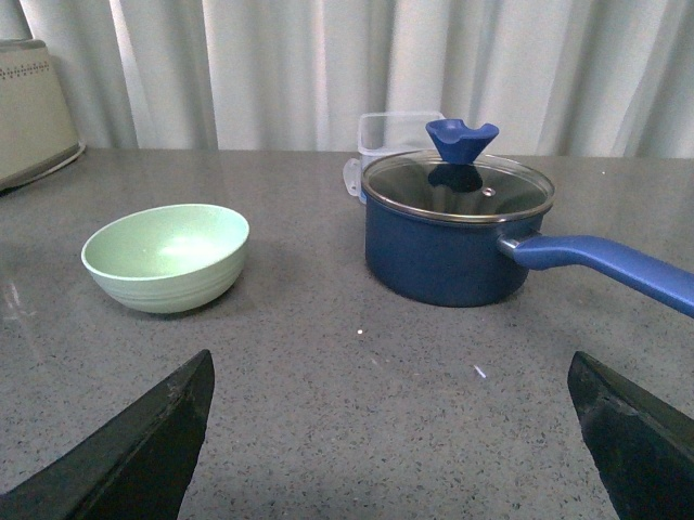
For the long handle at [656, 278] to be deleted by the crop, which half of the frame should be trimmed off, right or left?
right
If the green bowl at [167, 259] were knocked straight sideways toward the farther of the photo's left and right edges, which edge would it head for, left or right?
right
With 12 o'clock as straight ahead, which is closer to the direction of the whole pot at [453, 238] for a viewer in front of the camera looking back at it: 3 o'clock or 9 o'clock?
9 o'clock
